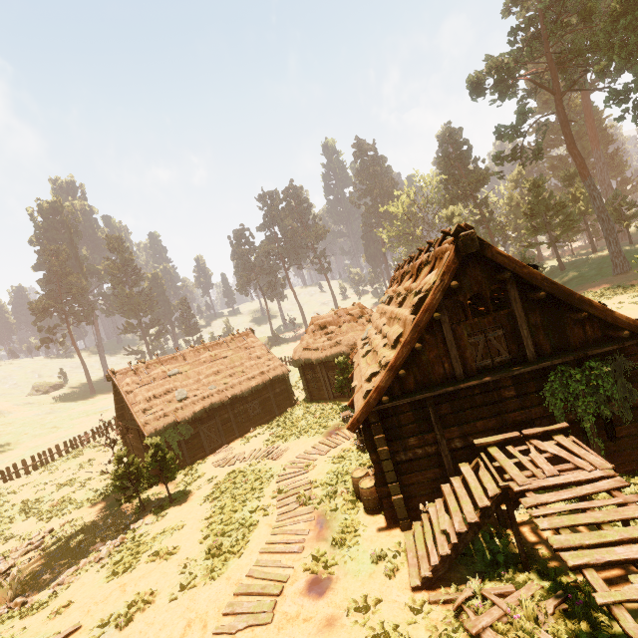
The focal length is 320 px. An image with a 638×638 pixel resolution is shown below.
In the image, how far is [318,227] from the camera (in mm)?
74500

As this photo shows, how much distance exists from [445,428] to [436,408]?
2.30ft

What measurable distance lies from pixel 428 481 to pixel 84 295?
252ft

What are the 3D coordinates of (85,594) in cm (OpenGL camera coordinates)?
(-828, -976, -1130)

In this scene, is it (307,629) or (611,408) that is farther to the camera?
(611,408)

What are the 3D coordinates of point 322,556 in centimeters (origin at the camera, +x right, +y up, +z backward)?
(10, -698, -937)

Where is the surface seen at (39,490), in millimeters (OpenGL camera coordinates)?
(-20996, -12912, -23953)

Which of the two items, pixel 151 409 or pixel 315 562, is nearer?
pixel 315 562

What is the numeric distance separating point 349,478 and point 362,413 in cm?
508

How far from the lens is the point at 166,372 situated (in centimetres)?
2514

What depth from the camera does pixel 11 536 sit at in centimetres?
1922

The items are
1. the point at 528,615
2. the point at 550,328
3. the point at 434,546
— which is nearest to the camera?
the point at 528,615

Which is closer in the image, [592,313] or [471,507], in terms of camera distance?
[471,507]

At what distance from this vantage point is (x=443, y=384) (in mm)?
9594

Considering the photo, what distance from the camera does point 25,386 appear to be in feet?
236

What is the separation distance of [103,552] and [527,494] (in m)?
16.5

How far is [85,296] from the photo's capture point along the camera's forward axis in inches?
2589

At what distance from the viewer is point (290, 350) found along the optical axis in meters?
60.2

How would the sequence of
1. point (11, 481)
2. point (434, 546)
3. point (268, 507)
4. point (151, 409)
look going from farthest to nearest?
point (11, 481)
point (151, 409)
point (268, 507)
point (434, 546)

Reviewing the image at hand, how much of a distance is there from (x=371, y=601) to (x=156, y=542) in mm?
10161

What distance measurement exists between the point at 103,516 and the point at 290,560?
1634cm

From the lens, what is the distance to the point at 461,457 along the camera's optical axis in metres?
9.44

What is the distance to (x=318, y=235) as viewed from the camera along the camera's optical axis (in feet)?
246
